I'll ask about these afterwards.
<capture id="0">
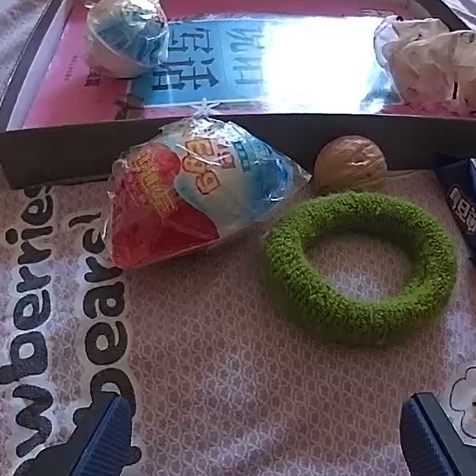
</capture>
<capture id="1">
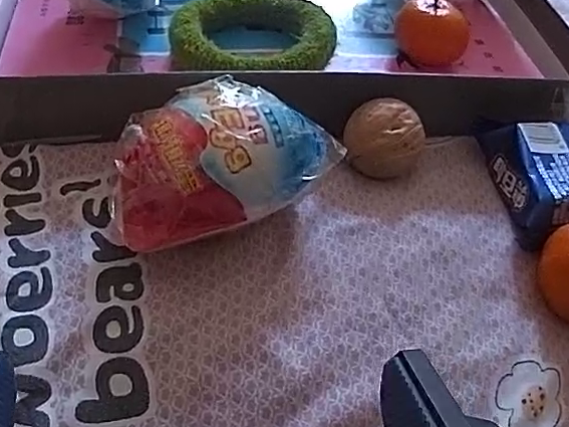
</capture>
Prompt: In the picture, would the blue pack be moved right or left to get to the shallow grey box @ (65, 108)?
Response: left

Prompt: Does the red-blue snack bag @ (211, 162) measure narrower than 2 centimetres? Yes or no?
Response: No

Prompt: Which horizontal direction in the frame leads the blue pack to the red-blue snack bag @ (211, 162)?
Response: left

